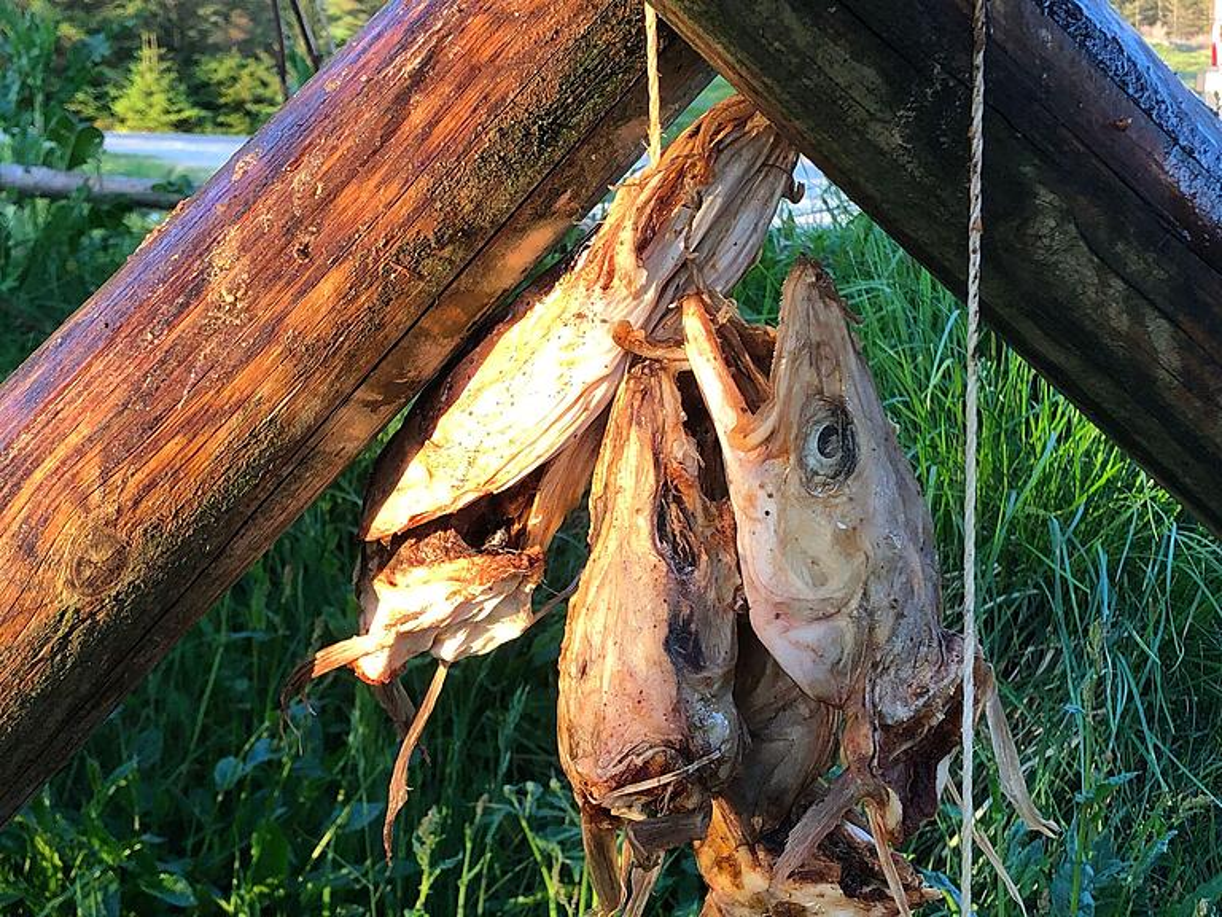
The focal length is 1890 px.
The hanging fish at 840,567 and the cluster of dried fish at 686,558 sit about 0.086 m from each other.
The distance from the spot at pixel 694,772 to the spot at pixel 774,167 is 0.300 m.
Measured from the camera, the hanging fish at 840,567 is 0.884 m away.
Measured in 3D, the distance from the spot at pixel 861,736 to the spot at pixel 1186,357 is 0.228 m.
